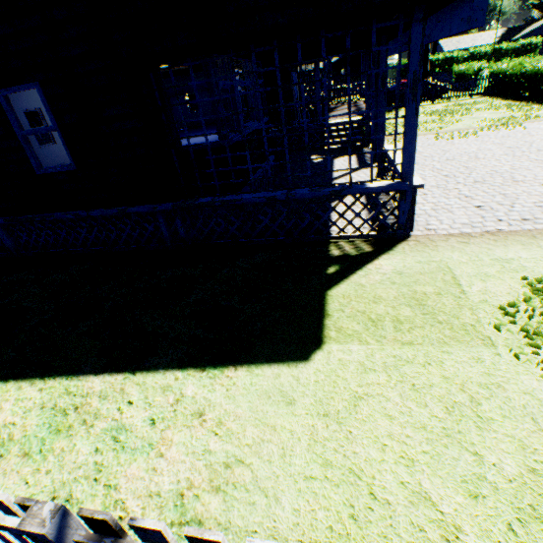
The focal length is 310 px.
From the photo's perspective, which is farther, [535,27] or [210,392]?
[535,27]

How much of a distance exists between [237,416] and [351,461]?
1.18 m

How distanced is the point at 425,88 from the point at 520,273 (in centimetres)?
2374

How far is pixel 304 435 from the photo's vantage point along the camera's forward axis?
299cm

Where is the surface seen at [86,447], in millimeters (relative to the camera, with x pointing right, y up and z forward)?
(-1894, -1795, 3190)

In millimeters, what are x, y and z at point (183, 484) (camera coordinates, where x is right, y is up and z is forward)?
(-772, -1868, 2753)

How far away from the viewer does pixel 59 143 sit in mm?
15181

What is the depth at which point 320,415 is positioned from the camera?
314cm

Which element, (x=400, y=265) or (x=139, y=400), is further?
(x=400, y=265)

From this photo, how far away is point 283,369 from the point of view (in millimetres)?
3711

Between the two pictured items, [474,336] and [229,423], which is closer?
[229,423]

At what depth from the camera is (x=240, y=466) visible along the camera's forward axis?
2.82 meters

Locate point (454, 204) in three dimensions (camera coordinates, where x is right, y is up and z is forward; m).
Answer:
(4.11, 1.51, 7.11)

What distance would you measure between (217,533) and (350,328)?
3.12 m

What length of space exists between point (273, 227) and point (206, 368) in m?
3.48

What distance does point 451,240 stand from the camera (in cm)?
575

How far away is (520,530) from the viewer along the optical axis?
2202 mm

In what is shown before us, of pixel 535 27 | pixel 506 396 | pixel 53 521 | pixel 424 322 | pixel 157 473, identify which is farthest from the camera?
pixel 535 27

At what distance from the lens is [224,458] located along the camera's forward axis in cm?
290

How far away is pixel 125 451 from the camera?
310 centimetres

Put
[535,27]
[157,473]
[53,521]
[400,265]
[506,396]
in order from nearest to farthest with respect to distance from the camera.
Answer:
[53,521] → [157,473] → [506,396] → [400,265] → [535,27]

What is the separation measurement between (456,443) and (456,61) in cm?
6768

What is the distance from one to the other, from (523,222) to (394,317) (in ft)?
12.5
